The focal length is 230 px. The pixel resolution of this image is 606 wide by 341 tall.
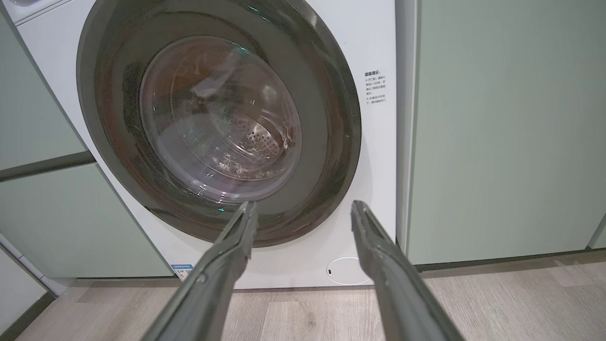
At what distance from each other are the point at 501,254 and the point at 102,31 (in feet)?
2.93

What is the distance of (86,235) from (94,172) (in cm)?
26.2

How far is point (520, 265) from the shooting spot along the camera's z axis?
621mm

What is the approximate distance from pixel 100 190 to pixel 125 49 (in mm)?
373

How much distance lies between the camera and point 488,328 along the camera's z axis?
1.654 ft

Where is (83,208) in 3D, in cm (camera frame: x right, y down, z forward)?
(-57.4, 5.0, 59.5)

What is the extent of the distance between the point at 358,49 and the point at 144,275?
865mm

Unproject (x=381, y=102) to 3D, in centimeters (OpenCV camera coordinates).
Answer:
(12.4, -13.7, 36.3)

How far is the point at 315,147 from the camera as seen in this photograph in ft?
1.29

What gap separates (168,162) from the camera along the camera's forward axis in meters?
0.48

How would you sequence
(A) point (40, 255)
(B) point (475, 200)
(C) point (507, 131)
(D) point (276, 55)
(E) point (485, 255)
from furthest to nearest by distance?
(A) point (40, 255) → (E) point (485, 255) → (B) point (475, 200) → (C) point (507, 131) → (D) point (276, 55)

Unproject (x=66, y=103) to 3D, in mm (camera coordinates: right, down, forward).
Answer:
(-448, -162, 423)

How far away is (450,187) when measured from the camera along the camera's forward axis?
46.2 centimetres

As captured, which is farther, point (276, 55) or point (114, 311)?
point (114, 311)

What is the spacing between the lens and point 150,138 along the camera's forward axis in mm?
449

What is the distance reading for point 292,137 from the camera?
0.42 metres

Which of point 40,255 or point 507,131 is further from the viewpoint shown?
point 40,255

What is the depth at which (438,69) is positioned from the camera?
35.4 cm

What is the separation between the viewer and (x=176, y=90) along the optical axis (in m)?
0.41

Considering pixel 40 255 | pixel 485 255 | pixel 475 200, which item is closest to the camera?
pixel 475 200

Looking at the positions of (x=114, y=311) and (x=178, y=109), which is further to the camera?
(x=114, y=311)

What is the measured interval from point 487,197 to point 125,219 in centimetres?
85.0

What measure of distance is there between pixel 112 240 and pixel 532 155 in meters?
1.02
